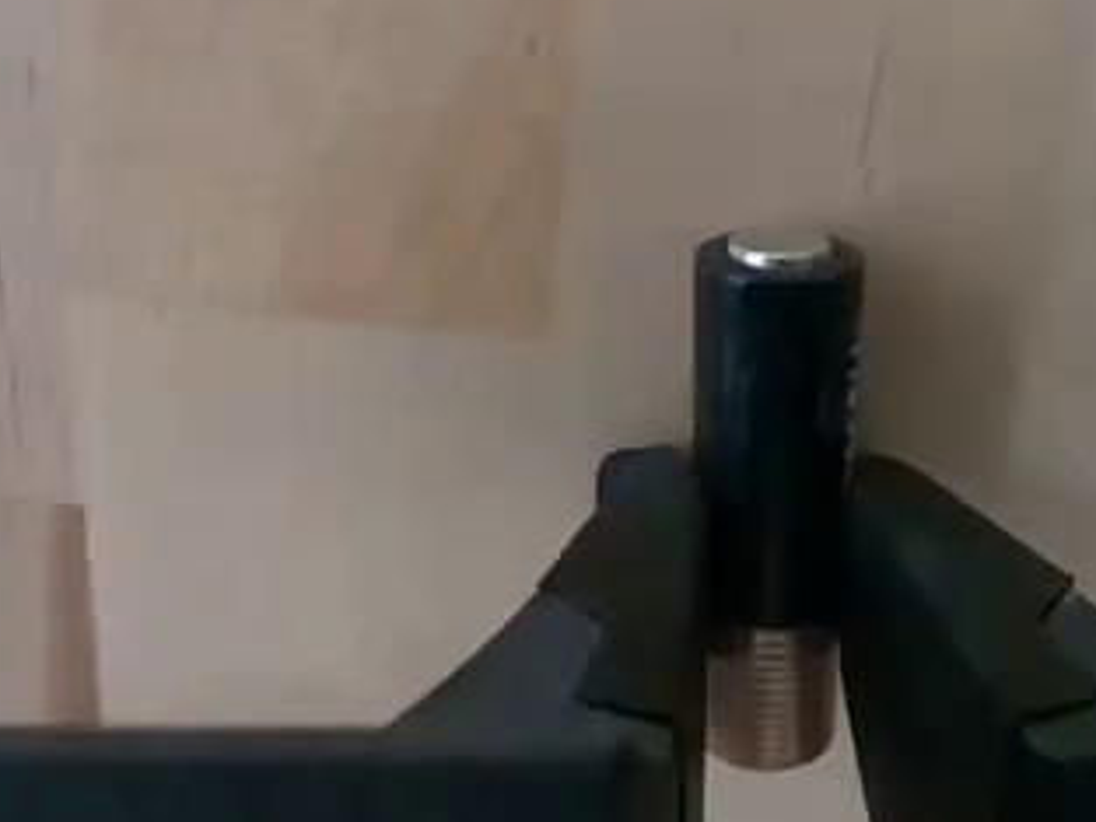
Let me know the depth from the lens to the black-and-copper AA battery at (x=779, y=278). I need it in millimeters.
86
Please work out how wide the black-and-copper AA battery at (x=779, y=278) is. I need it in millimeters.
11
